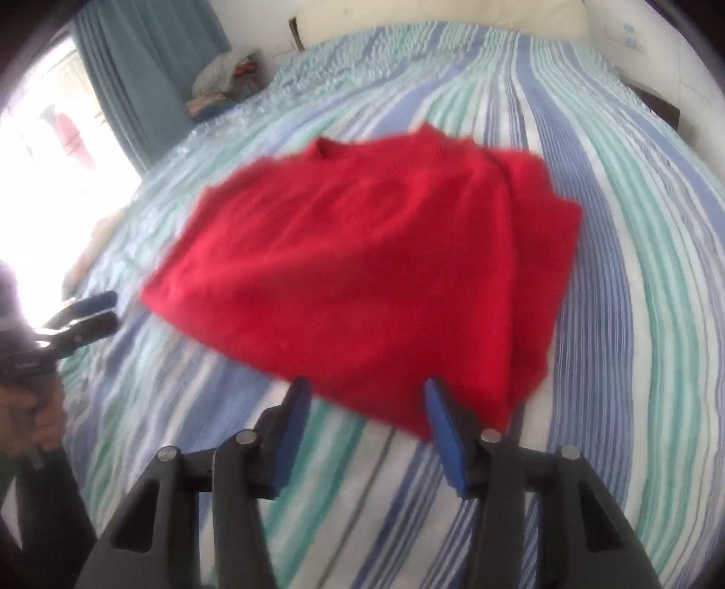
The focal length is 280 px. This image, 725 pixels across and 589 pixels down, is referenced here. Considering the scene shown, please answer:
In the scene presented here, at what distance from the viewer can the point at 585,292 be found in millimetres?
123

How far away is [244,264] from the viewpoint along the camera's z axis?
0.638 ft

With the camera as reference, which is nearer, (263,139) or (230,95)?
(263,139)

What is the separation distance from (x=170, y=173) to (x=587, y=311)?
0.956 metres

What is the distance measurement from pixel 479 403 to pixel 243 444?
0.092 meters

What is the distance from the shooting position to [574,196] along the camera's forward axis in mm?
155

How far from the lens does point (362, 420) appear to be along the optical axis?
0.124 m

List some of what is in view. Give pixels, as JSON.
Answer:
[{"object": "blue curtain", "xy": [135, 76]}]

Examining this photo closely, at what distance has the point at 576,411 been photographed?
9.6 centimetres

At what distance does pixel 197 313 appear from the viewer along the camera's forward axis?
19.0cm

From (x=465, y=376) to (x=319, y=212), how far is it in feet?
0.508

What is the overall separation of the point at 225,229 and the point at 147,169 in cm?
180.0

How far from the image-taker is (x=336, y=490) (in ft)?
0.356

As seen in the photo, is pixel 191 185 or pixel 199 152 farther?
pixel 199 152

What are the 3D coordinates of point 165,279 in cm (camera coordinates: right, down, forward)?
(-21.5, -3.5, 24.1)

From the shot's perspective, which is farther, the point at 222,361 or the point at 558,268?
the point at 222,361

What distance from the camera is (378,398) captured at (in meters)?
0.122

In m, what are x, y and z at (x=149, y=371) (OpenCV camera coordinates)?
(-0.185, 0.051, 0.183)
